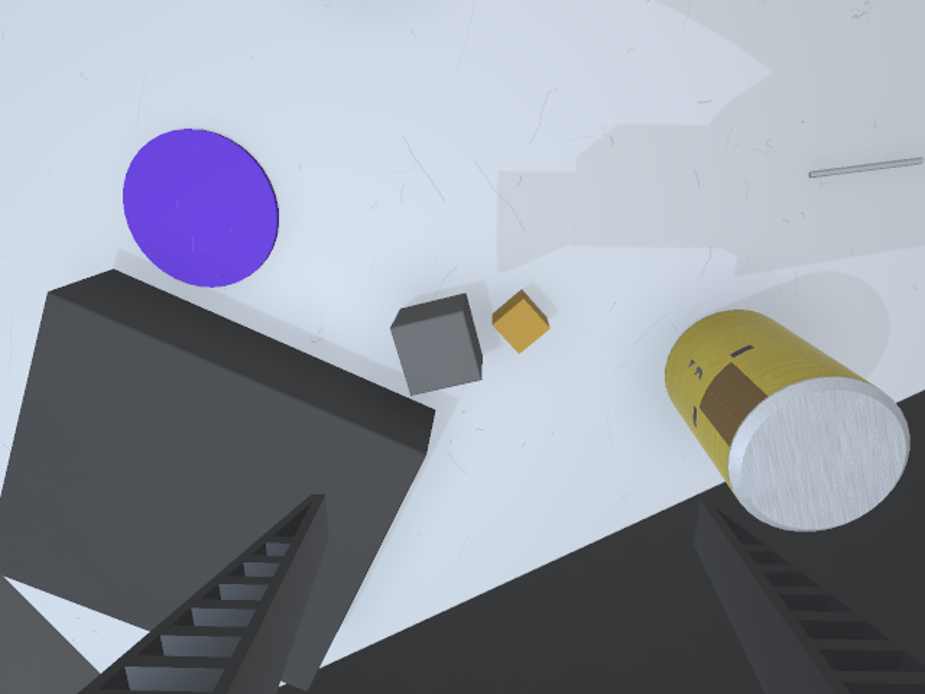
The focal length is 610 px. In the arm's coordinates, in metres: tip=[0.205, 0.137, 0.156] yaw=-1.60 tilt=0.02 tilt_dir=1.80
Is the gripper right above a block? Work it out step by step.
Block: at (521, 321)
Going straight down, the gripper lands at: (500, 324)
Gap right in the image ≈ 0.011 m
Gap up in the image ≈ 0.008 m
Image right, in the arm's axes = (cos(yaw), sin(yaw)) = (cos(-1.60), sin(-1.60)) = (-0.029, -1.000)
Image up, in the arm's axes = (-sin(yaw), cos(yaw)) = (1.000, -0.029)
Move = gap right · image right + gap up · image up = 0.011 · (-0.029, -1.000) + 0.008 · (1.000, -0.029) = (0.008, -0.011) m
Target = tip + move = (0.205, 0.137) + (0.008, -0.011) = (0.213, 0.126) m
Distance to move = √(0.008² + (-0.011)²) = 0.014 m
Lined up (within 0.02 m)? 0.014 < 0.02, so yes
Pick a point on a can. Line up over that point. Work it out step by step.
Can: at (785, 421)
Going straight down, the gripper lands at: (500, 324)
Gap right in the image ≈ 0.115 m
Gap up in the image ≈ -0.006 m
Image right, in the arm's axes = (cos(yaw), sin(yaw)) = (cos(-1.60), sin(-1.60)) = (-0.029, -1.000)
Image up, in the arm's axes = (-sin(yaw), cos(yaw)) = (1.000, -0.029)
Move = gap right · image right + gap up · image up = 0.115 · (-0.029, -1.000) + (-0.006) · (1.000, -0.029) = (-0.009, -0.115) m
Target = tip + move = (0.205, 0.137) + (-0.009, -0.115) = (0.196, 0.022) m
Distance to move = √((-0.009)² + (-0.115)²) = 0.115 m
Lined up already (within 0.02 m)? 0.115 ≥ 0.02, so no
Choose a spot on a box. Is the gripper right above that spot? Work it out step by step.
Box: at (192, 459)
Going straight down, the gripper lands at: (500, 324)
Gap right in the image ≈ -0.165 m
Gap up in the image ≈ -0.061 m
Image right, in the arm's axes = (cos(yaw), sin(yaw)) = (cos(-1.60), sin(-1.60)) = (-0.029, -1.000)
Image up, in the arm's axes = (-sin(yaw), cos(yaw)) = (1.000, -0.029)
Move = gap right · image right + gap up · image up = -0.165 · (-0.029, -1.000) + (-0.061) · (1.000, -0.029) = (-0.056, 0.167) m
Target = tip + move = (0.205, 0.137) + (-0.056, 0.167) = (0.149, 0.304) m
Distance to move = √((-0.056)² + 0.167²) = 0.176 m
Lined up (within 0.02 m)? 0.176 ≥ 0.02, so no
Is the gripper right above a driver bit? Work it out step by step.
Driver bit: at (866, 166)
Going straight down, the gripper lands at: (500, 324)
Gap right in the image ≈ 0.187 m
Gap up in the image ≈ 0.090 m
Image right, in the arm's axes = (cos(yaw), sin(yaw)) = (cos(-1.60), sin(-1.60)) = (-0.029, -1.000)
Image up, in the arm's axes = (-sin(yaw), cos(yaw)) = (1.000, -0.029)
Move = gap right · image right + gap up · image up = 0.187 · (-0.029, -1.000) + 0.090 · (1.000, -0.029) = (0.085, -0.190) m
Target = tip + move = (0.205, 0.137) + (0.085, -0.190) = (0.290, -0.053) m
Distance to move = √(0.085² + (-0.190)²) = 0.208 m
Lined up (within 0.02 m)? 0.208 ≥ 0.02, so no
